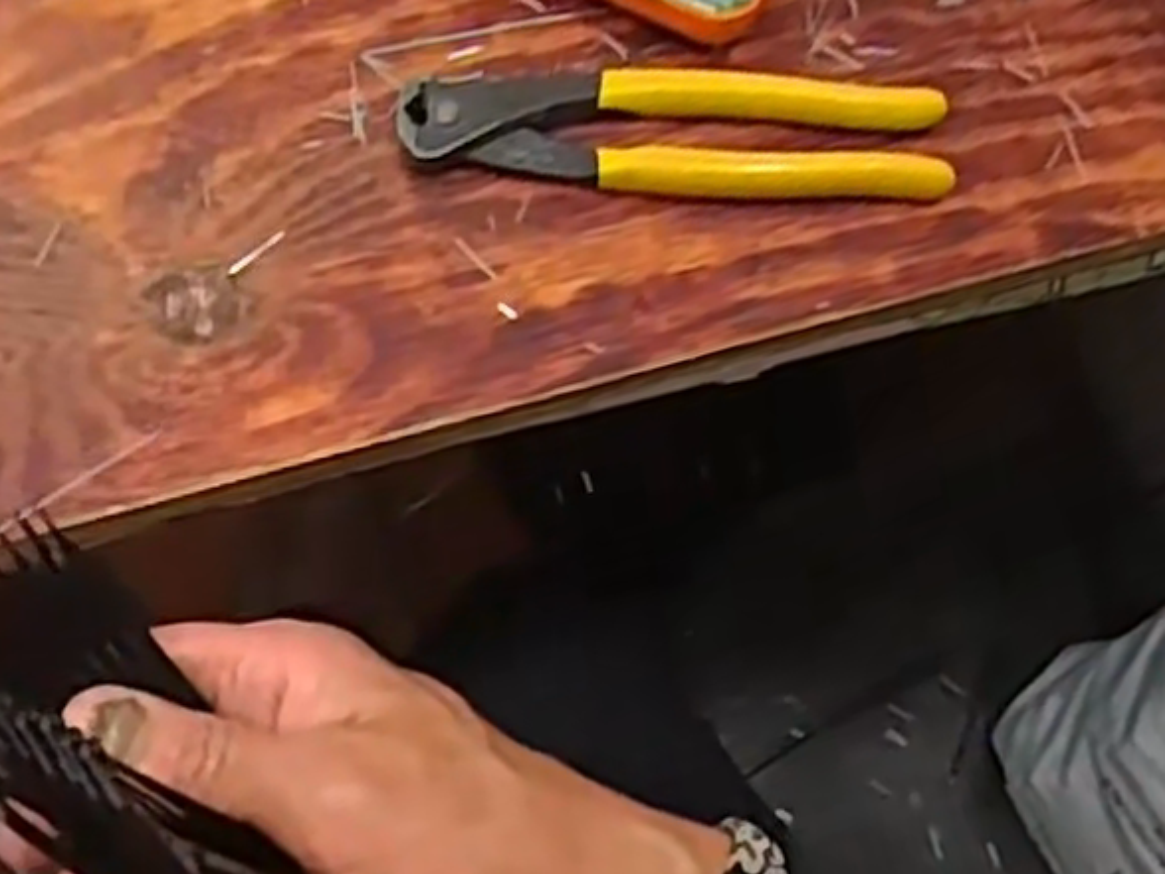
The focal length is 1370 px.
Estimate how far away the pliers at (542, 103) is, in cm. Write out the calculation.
Opposite edges: (394, 113), (937, 124)
Real span across the view: about 16.7 cm
Span in pixels = sqrt((937 - 394)^2 + (124 - 113)^2) = 543 px
Distance = focal length * real span / span in pixels = 1370 * 16.7 / 543 = 42.1 cm
